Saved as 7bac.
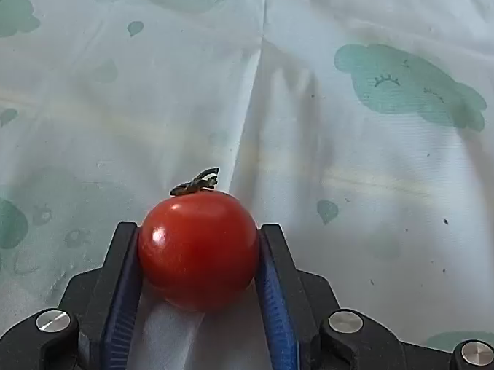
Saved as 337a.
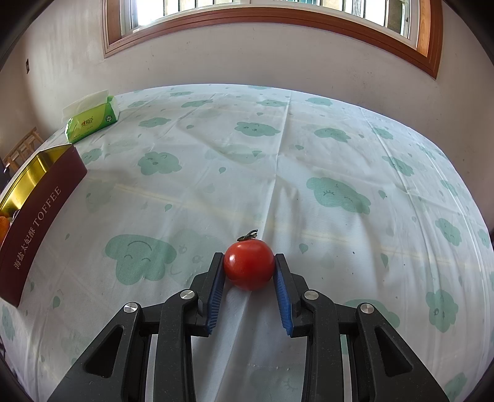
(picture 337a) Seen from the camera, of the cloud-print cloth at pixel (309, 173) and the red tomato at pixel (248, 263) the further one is the cloud-print cloth.
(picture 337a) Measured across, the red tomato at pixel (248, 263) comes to 1.2 inches.
